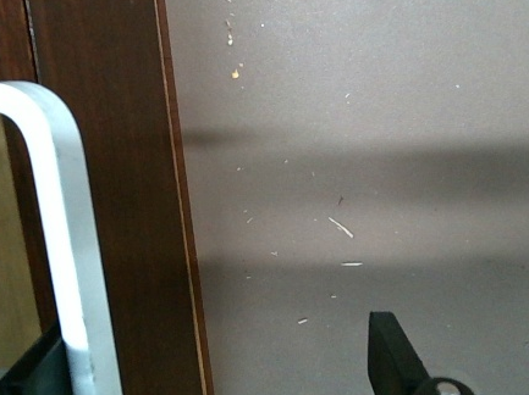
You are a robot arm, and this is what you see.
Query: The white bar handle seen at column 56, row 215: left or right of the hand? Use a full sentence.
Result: The side of the gripper that the white bar handle seen at column 56, row 215 is on is the left.
